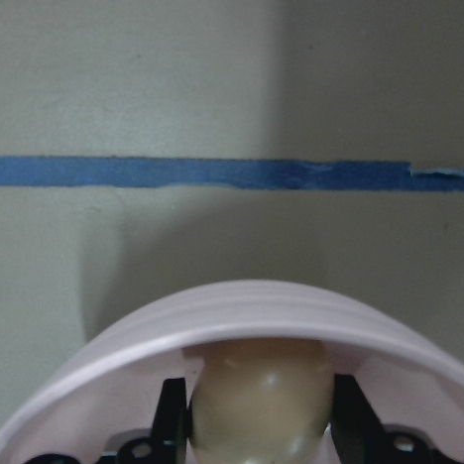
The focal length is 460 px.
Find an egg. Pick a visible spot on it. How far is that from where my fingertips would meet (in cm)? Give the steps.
Where the fingertips would meet: at (257, 404), depth ~ 16.0 cm
Egg: at (262, 397), depth ~ 13.3 cm
Ahead = object depth - fingertip depth = 13.3 - 16.0 = -2.7 cm
Right of the fingertips ~ -0.1 cm
Down from the fingertips ~ -1.2 cm
Distance = sqrt(ahead**2 + right**2 + down**2) = sqrt((-2.7)**2 + (-0.1)**2 + (-1.2)**2) = 3.0 cm
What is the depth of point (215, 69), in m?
0.140
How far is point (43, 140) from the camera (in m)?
0.146
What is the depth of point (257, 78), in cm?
14.1
